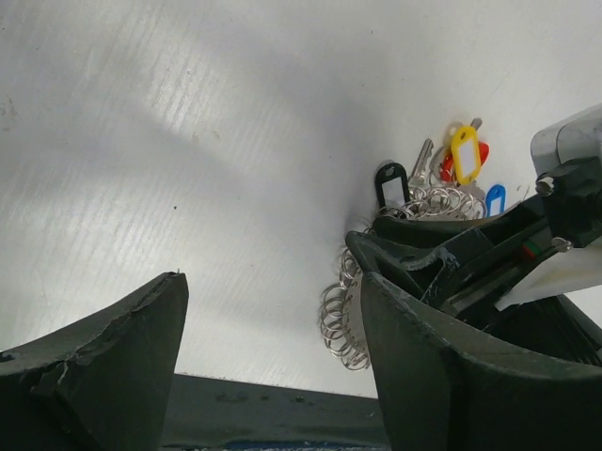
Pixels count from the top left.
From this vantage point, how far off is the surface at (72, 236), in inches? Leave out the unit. 7.8
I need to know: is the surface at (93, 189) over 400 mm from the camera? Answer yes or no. No.
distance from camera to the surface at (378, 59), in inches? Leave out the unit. 10.2
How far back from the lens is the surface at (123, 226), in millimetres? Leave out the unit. 209
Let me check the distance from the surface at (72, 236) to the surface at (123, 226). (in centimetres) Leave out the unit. 2.5
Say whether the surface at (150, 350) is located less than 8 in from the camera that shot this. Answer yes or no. Yes.
